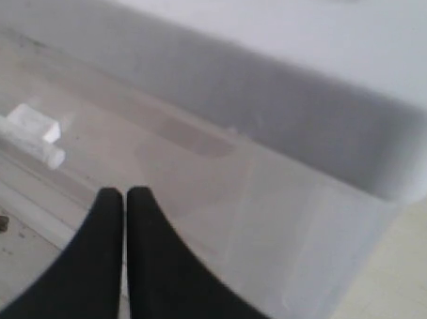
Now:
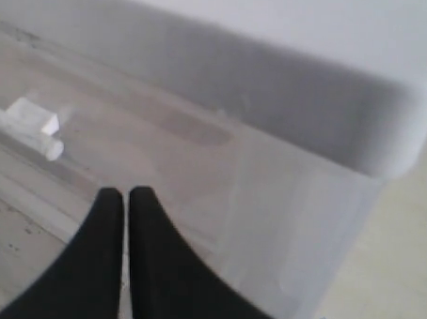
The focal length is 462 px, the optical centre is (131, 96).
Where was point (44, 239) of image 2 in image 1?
[40, 246]
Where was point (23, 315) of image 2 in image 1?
on the gripper
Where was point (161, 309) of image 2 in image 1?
on the gripper
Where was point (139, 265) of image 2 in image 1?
on the gripper
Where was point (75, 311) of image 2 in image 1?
on the gripper
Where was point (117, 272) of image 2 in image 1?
on the gripper
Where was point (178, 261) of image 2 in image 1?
on the gripper
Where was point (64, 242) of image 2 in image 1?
[60, 249]
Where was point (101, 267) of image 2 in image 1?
on the gripper
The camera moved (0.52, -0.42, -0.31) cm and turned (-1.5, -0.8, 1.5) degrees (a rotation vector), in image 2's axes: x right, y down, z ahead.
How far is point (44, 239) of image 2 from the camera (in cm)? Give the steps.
Match in image 1: (40, 246)
Lens distortion: small
With the camera's turn undone = (40, 246) rotated by (1.5, 0.8, -1.5) degrees = (51, 235)
Disparity in x = 51 − 44 = 7 px, too small to triangulate
Estimated depth ≈ 31.0 cm
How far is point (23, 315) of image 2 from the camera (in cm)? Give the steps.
Match in image 1: it moves with the camera, so can't triangulate
Estimated depth ≈ 6.4 cm
